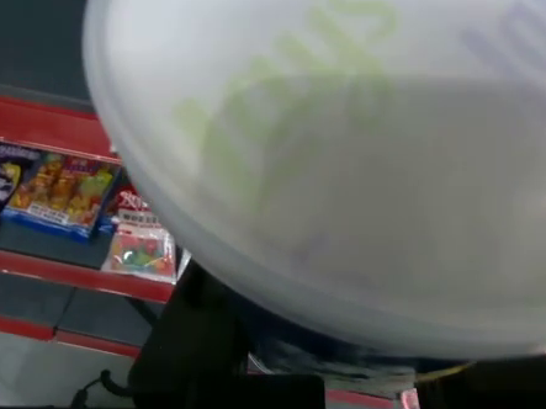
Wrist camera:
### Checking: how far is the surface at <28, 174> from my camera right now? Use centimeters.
75.0 cm

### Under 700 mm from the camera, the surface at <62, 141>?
yep

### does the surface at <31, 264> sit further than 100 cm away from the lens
nope

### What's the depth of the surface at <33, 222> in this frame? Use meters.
0.709 m

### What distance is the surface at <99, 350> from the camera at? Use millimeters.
1053 mm

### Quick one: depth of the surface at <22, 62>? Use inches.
14.2 in

